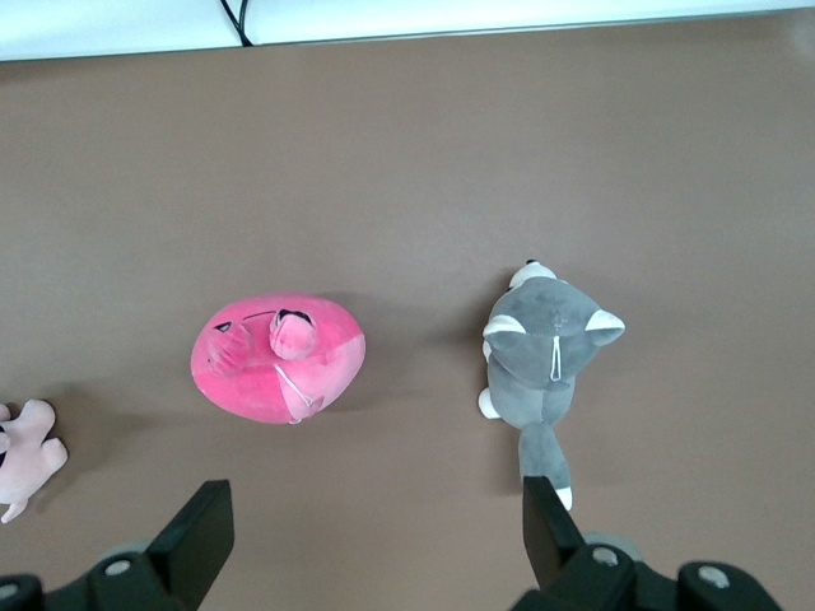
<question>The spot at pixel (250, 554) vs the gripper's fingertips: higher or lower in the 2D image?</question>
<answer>lower</answer>
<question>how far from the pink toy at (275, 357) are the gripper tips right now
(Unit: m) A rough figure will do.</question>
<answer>0.34 m</answer>
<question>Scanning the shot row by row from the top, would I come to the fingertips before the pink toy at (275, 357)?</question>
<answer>no</answer>
